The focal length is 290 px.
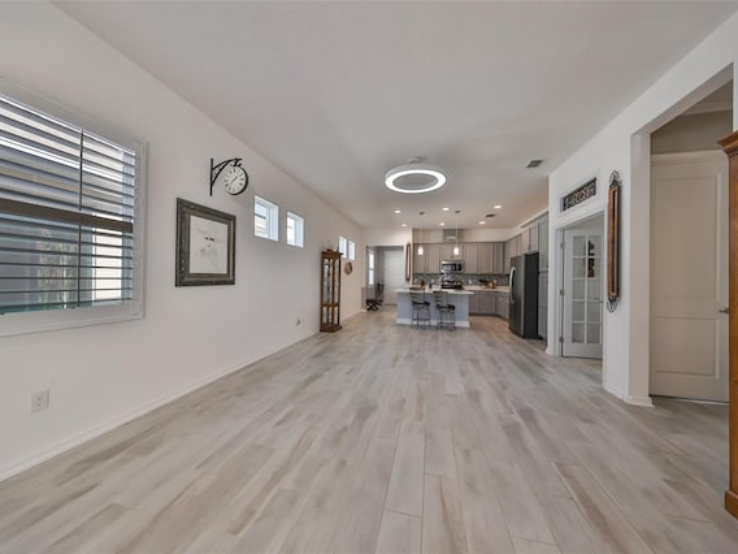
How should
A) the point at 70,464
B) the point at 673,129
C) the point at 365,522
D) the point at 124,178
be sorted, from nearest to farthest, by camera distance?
1. the point at 365,522
2. the point at 70,464
3. the point at 124,178
4. the point at 673,129

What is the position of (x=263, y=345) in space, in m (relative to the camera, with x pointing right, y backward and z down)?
(-1.53, -4.20, 0.99)

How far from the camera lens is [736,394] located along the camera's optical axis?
1452 mm

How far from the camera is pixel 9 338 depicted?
1.69 m

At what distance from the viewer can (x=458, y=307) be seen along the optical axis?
23.9ft

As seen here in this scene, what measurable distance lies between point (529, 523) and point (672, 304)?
9.56 ft

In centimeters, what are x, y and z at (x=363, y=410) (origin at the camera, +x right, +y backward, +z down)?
(-5, -260, 120)

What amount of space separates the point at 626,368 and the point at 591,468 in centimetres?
156

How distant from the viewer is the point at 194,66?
7.75 feet

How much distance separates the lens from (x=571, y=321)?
4467mm

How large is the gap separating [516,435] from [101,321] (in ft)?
10.6

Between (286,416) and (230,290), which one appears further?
(230,290)

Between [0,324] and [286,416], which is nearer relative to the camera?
[0,324]

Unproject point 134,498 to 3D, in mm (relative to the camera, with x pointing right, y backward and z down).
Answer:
(-1233, -1525, 1165)

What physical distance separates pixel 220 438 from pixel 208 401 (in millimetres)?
766

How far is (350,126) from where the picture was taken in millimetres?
3223

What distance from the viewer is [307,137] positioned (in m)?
3.49

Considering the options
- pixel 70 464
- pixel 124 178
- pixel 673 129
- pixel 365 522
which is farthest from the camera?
pixel 673 129

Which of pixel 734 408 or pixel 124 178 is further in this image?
pixel 124 178

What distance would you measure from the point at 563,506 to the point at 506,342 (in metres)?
4.30

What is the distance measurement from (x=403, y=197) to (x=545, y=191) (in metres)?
2.77

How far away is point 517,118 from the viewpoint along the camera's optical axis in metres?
3.07

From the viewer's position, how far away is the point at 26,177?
1.72 metres
